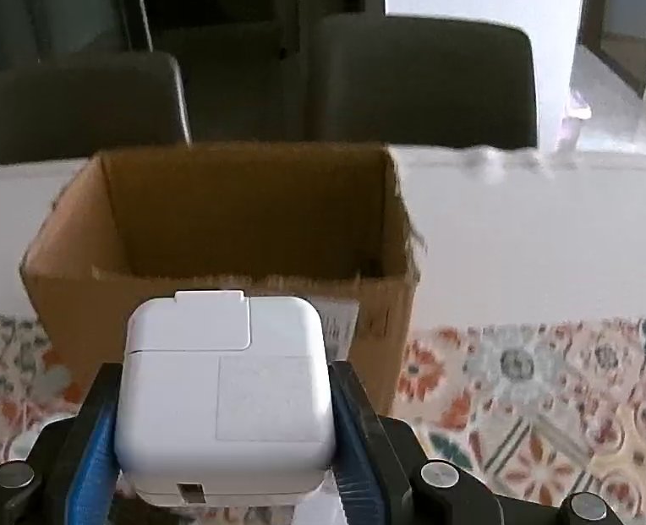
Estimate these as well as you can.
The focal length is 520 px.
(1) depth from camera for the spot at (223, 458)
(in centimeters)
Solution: 9 centimeters.
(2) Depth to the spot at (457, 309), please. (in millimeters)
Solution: About 464 millimeters.
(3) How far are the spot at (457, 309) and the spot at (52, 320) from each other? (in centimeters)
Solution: My estimate is 34 centimeters.
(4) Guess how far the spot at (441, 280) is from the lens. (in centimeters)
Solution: Its depth is about 49 centimeters.
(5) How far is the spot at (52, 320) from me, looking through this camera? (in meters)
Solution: The spot at (52, 320) sits about 0.30 meters away.
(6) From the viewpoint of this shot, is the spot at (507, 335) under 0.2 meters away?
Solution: No.
